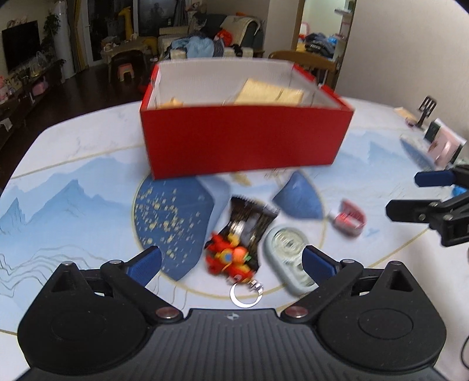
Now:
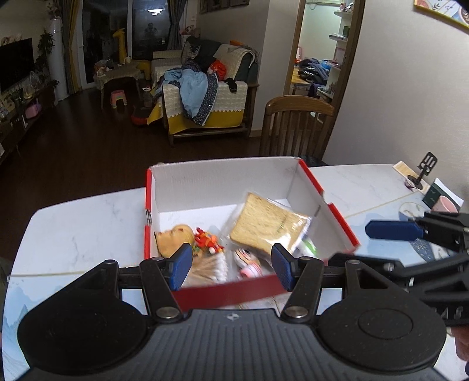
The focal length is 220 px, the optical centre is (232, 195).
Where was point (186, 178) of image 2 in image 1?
[189, 75]
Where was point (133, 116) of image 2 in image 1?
[140, 86]
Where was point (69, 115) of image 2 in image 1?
[77, 89]
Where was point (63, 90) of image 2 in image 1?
[69, 69]
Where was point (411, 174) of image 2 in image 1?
[411, 118]
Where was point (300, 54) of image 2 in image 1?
[307, 31]
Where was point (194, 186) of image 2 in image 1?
[196, 83]
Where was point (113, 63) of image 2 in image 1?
[119, 40]
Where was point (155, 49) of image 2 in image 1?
[162, 26]
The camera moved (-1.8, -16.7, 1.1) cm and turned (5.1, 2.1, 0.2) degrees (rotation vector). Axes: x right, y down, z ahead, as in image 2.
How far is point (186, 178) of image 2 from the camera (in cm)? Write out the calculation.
Same point in image 1: (189, 75)
Lens distortion: too large to triangulate
Estimated depth: about 37.3 cm
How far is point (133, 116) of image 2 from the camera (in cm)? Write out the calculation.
Same point in image 1: (140, 86)
Lens distortion: too large to triangulate
Estimated depth: about 211.9 cm
